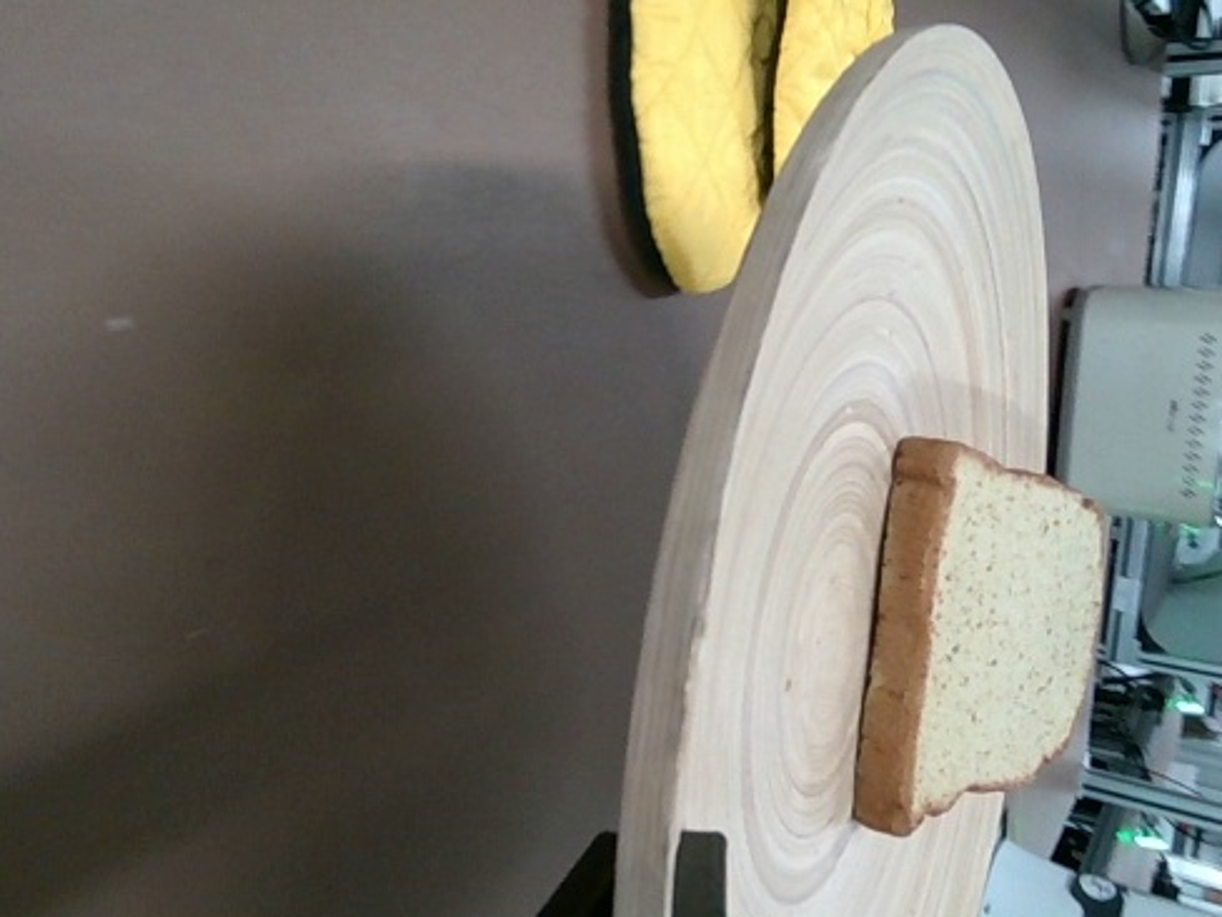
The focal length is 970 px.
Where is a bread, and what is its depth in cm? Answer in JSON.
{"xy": [992, 562], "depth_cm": 27.7}
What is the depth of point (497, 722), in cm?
33.6
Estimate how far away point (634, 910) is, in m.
0.124
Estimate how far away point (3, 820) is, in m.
0.203
